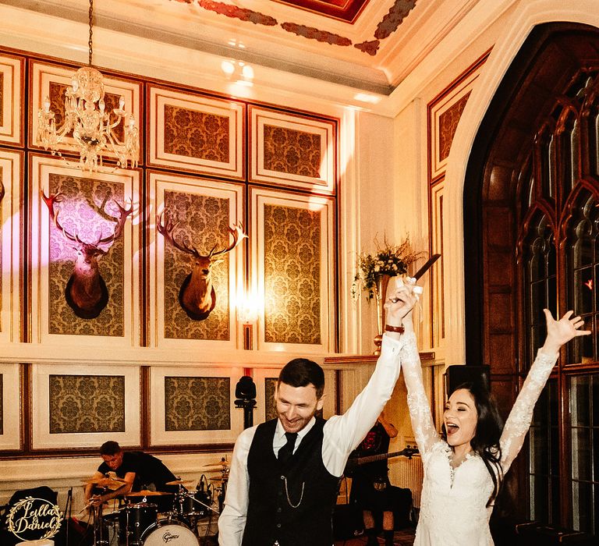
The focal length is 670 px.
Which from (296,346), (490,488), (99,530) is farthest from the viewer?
(296,346)

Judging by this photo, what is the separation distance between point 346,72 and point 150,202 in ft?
9.67

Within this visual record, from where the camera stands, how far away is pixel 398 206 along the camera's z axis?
322 inches

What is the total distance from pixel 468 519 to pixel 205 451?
15.4 ft

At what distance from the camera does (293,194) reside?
795 cm

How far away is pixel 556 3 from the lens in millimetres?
5406

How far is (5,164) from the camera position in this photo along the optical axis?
6578 millimetres

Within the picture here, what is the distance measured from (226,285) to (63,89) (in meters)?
2.66

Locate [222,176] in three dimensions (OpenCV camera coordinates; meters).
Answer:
(-0.87, -1.09, 7.57)

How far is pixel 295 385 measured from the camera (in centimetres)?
241

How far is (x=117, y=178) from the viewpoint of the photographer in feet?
23.2

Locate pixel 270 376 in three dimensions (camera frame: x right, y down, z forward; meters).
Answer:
(-0.33, 1.16, 7.48)

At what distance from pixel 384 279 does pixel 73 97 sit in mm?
3798

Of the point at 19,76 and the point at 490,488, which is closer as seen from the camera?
the point at 490,488

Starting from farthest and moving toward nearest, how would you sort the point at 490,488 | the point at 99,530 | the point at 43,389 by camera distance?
the point at 43,389
the point at 99,530
the point at 490,488

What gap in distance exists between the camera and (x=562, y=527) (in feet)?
18.2

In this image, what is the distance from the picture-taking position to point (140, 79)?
285 inches

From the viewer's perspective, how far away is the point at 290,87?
25.6ft

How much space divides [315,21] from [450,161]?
2219mm

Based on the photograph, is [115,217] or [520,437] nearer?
[520,437]

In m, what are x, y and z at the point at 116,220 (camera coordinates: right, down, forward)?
(-1.91, -0.55, 6.99)

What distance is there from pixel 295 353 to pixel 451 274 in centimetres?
200
